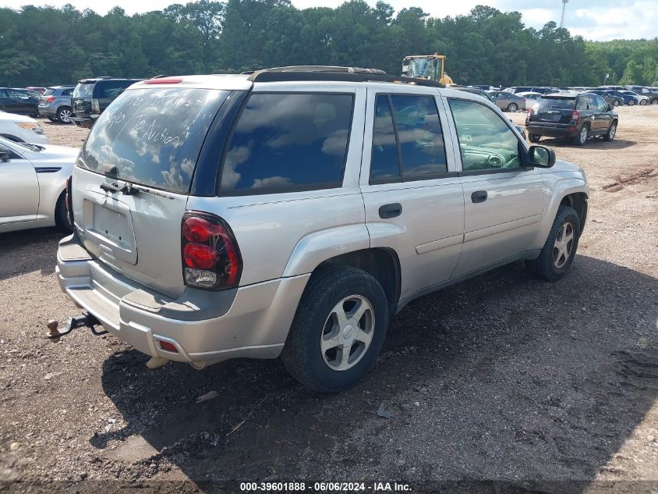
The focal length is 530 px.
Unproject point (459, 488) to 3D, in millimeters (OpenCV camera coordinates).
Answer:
(651, 1205, 2666)

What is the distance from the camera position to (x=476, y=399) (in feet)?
11.2

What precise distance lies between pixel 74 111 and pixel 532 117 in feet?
51.6

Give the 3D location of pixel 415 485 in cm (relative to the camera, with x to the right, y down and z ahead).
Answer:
(43, 120, 270)

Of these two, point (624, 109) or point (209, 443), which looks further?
point (624, 109)

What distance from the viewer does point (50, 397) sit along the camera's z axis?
3410 mm

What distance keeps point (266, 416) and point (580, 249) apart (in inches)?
201

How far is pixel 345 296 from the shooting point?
3.28 m

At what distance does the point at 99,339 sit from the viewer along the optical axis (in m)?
4.15

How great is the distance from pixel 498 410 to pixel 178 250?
2153 mm

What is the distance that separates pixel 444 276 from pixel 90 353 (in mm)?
2753

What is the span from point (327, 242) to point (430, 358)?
1.42 m

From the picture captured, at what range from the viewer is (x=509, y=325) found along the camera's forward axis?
14.9 feet

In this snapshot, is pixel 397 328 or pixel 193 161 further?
pixel 397 328

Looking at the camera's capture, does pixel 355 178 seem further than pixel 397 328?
No

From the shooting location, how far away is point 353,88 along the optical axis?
3.47 metres

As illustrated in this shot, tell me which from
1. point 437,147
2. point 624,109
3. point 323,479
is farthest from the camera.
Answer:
point 624,109

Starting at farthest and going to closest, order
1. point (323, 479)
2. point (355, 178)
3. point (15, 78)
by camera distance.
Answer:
point (15, 78), point (355, 178), point (323, 479)

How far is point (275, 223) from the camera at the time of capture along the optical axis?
2.87 metres

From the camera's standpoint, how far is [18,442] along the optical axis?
299 cm

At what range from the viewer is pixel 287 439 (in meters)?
3.03

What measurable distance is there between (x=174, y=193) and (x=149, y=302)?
60cm

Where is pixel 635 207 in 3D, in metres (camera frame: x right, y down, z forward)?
(5.22, -0.67, 9.12)
